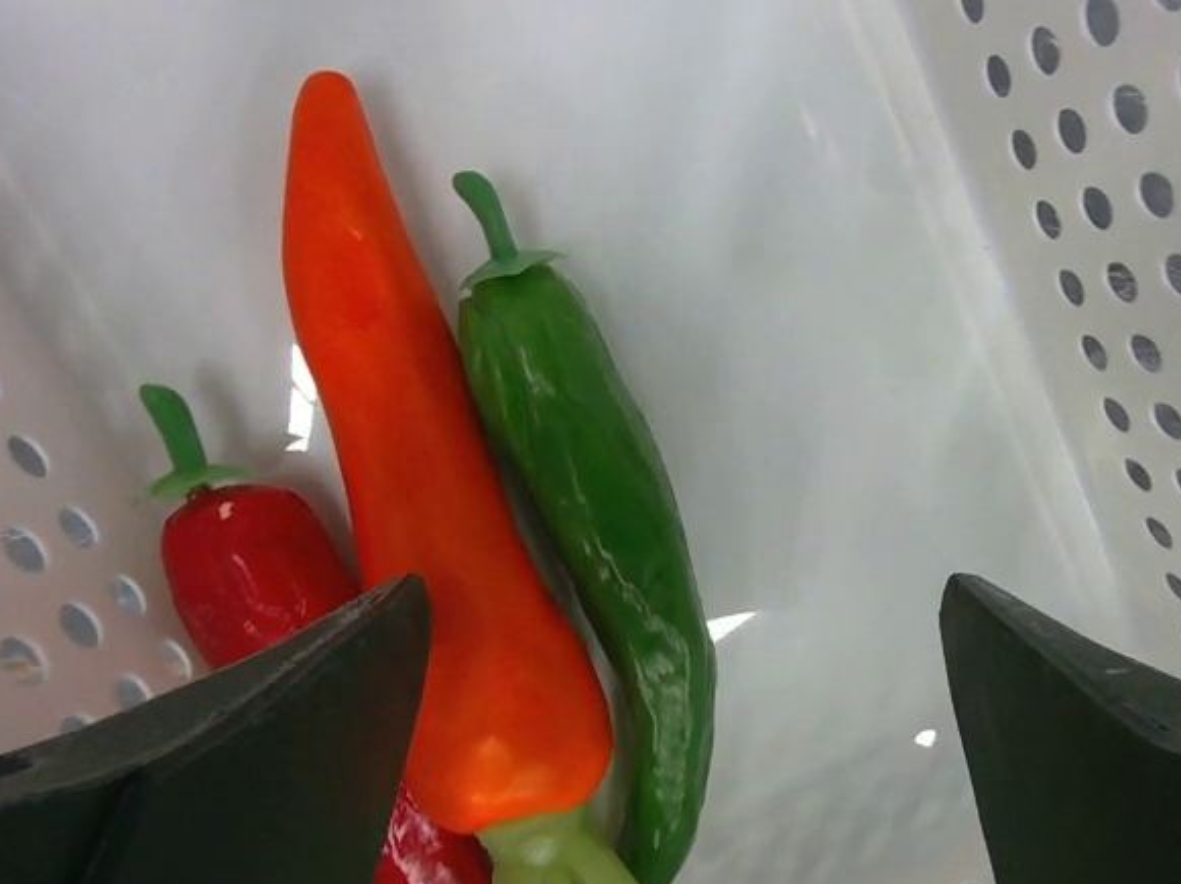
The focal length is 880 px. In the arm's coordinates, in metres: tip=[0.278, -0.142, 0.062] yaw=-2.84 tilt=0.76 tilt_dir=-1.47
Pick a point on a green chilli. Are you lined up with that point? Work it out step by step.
Green chilli: at (604, 511)
Where the gripper would land if lowered straight down: (666, 571)
Offset right in the image ≈ -0.012 m
Offset up in the image ≈ 0.012 m
Image right, in the arm's axes = (cos(yaw), sin(yaw)) = (cos(-2.84), sin(-2.84)) = (-0.955, -0.297)
Image up, in the arm's axes = (-sin(yaw), cos(yaw)) = (0.297, -0.955)
Move = offset right × image right + offset up × image up = -0.012 × (-0.955, -0.297) + 0.012 × (0.297, -0.955) = (0.015, -0.008) m
Goal = tip + move = (0.278, -0.142) + (0.015, -0.008) = (0.293, -0.150) m
Length of the move = √(0.015² + (-0.008)²) = 0.017 m
Lined up (within 0.02 m)? 0.017 < 0.02, so yes
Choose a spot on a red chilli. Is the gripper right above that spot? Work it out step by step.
Red chilli: at (246, 572)
Where the gripper would land if lowered straight down: (666, 571)
Offset right in the image ≈ -0.077 m
Offset up in the image ≈ 0.003 m
Image right, in the arm's axes = (cos(yaw), sin(yaw)) = (cos(-2.84), sin(-2.84)) = (-0.955, -0.297)
Image up, in the arm's axes = (-sin(yaw), cos(yaw)) = (0.297, -0.955)
Move = offset right × image right + offset up × image up = -0.077 × (-0.955, -0.297) + 0.003 × (0.297, -0.955) = (0.074, 0.020) m
Goal = tip + move = (0.278, -0.142) + (0.074, 0.020) = (0.352, -0.122) m
Length of the move = √(0.074² + 0.020²) = 0.077 m
Lined up (within 0.02 m)? 0.077 ≥ 0.02, so no
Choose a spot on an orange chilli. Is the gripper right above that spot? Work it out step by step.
Orange chilli: at (413, 468)
Where the gripper would land if lowered straight down: (666, 571)
Offset right in the image ≈ -0.046 m
Offset up in the image ≈ 0.022 m
Image right, in the arm's axes = (cos(yaw), sin(yaw)) = (cos(-2.84), sin(-2.84)) = (-0.955, -0.297)
Image up, in the arm's axes = (-sin(yaw), cos(yaw)) = (0.297, -0.955)
Move = offset right × image right + offset up × image up = -0.046 × (-0.955, -0.297) + 0.022 × (0.297, -0.955) = (0.050, -0.007) m
Goal = tip + move = (0.278, -0.142) + (0.050, -0.007) = (0.328, -0.149) m
Length of the move = √(0.050² + (-0.007)²) = 0.050 m
Lined up (within 0.02 m)? 0.050 ≥ 0.02, so no
